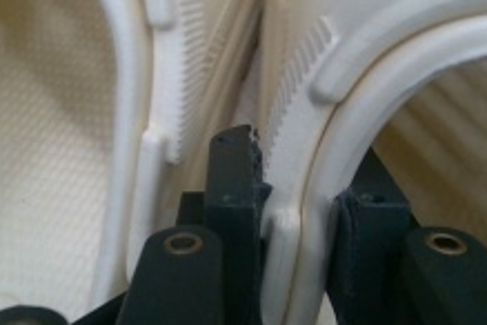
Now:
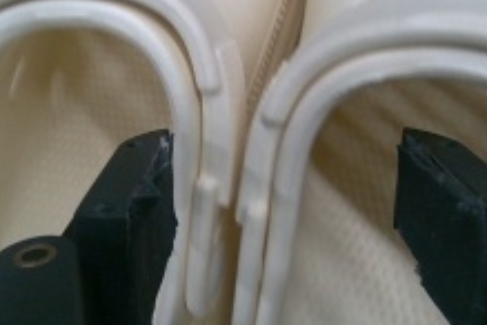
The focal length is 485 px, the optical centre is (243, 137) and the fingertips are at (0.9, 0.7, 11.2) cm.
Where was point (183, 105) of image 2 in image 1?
[128, 42]
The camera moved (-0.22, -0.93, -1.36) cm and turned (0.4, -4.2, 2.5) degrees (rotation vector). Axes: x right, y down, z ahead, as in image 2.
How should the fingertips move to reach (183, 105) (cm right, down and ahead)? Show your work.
Match in image 1: (128, 42)
Lens distortion: small
Without the rotation = (128, 42) rotated by (-0.4, 4.2, -2.5) degrees = (161, 51)
Shift in y = 51 − 105 = -54 px
Pixels from centre = 51 − 137 = -86 px
Depth = (focal length × move down − pixels from centre × move ahead) ÷ shift = (485 × (-0.93) − (-86) × (-1.36)) ÷ (-54) = (-451.05 − 116.96) ÷ (-54) = -568.01 ÷ (-54) = 10.5 cm
Right of the camera = (x − centre x) × depth ÷ focal length = (183 − 243) × 10.5 ÷ 485 = -1.3 cm
Down from the camera = (y − centre y) × depth ÷ focal length = (105 − 137) × 10.5 ÷ 485 = -0.7 cm
From the fingertips = (right, down, depth) − fingertips = (-1.3, -0.7, 10.5) − (0.9, 0.7, 11.2) = (-2.2, -1.4, -0.7) cm
Would the fingertips close on that exact spot? maybe
